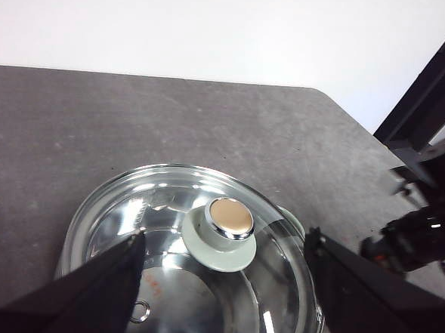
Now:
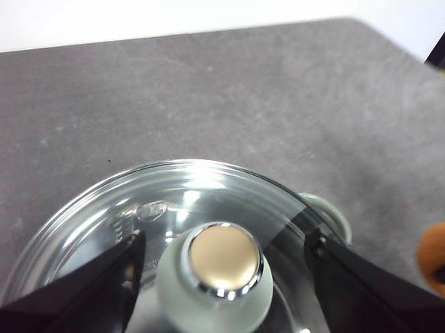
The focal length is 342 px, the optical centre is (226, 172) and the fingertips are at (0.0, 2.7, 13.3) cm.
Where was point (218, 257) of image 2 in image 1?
[227, 216]
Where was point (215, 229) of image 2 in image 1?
[226, 201]
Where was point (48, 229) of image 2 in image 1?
[85, 204]
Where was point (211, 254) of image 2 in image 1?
[223, 215]
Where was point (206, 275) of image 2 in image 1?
[220, 225]
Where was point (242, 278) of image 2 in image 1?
[240, 231]
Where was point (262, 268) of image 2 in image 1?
[252, 232]
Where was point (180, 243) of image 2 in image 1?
[198, 211]
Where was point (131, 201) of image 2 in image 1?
[149, 190]
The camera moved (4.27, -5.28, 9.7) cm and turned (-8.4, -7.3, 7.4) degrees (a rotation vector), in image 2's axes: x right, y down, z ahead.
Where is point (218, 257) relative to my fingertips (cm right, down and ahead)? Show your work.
Same point in image 1: (227, 216)
Lens distortion: small
Without the rotation = (227, 216) rotated by (8.4, 7.3, -7.4) degrees = (273, 163)
Disparity in y = 163 - 257 = -94 px
Pixels from centre = 163 - 172 = -9 px
Depth = (focal length · move down - pixels from centre · move ahead) / disparity = (342 · (-5.28) - (-9) · 9.7) / (-94) = (-1805.76 - (-87.3)) / (-94) = -1718.46 / (-94) = 18.3 cm
Right of the camera = (x - centre x) · depth / focal length = (218 - 226) · 18.3 / 342 = -0.4 cm
Down from the camera = (y - centre y) · depth / focal length = (257 - 172) · 18.3 / 342 = 4.5 cm
Offset = (right, down, depth) - fingertips = (-0.4, 4.5, 18.3) - (0.0, 2.7, 13.3) = (-0.4, 1.8, 5.0) cm
Between the fingers? no
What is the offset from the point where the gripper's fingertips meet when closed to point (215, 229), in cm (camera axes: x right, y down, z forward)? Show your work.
Same point in image 1: (226, 201)
Lens distortion: small
Without the rotation = (226, 201) rotated by (8.4, 7.3, -7.4) degrees = (270, 148)
Disparity in y = 148 - 229 = -81 px
Pixels from centre = 148 - 172 = -24 px
Depth = (focal length · move down - pixels from centre · move ahead) / disparity = (342 · (-5.28) - (-24) · 9.7) / (-81) = (-1805.76 - (-232.8)) / (-81) = -1572.96 / (-81) = 19.4 cm
Right of the camera = (x - centre x) · depth / focal length = (215 - 226) · 19.4 / 342 = -0.6 cm
Down from the camera = (y - centre y) · depth / focal length = (229 - 172) · 19.4 / 342 = 3.2 cm
Offset = (right, down, depth) - fingertips = (-0.6, 3.2, 19.4) - (0.0, 2.7, 13.3) = (-0.6, 0.5, 6.1) cm
Between the fingers? no
